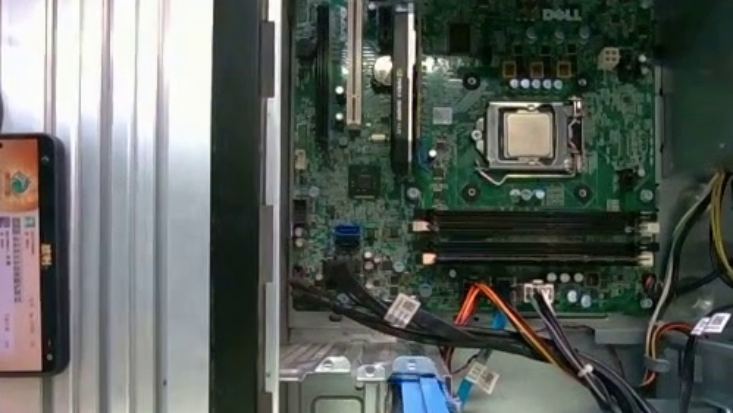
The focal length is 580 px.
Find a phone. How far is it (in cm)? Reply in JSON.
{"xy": [5, 255], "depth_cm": 39.2}
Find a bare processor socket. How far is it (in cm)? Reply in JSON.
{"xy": [529, 134], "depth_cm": 38.5}
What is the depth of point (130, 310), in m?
0.406
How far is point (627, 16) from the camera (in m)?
0.391
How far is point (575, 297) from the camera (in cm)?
38.1
